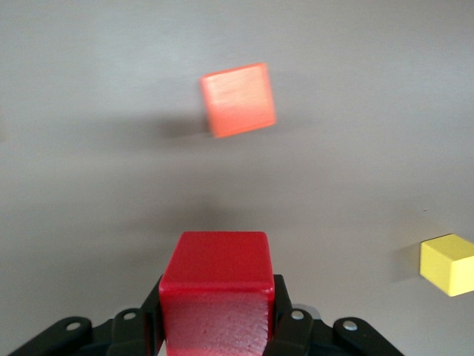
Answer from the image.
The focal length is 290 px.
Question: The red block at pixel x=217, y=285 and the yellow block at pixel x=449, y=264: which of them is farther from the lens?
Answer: The yellow block is farther.

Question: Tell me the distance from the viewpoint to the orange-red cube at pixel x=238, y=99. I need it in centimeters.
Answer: Around 23.1 cm.

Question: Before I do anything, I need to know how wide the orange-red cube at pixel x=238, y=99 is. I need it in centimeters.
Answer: Maybe 5.7 cm.

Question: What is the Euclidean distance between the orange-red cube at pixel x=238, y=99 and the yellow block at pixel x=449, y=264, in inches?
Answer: roughly 12.1 in

